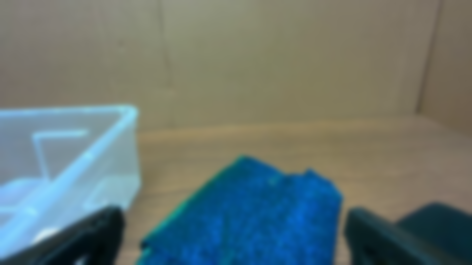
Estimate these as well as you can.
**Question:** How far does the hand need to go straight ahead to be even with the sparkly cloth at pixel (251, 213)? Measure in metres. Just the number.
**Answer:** 0.159

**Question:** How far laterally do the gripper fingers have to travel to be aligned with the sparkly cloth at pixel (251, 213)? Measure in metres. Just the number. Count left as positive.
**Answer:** -0.021

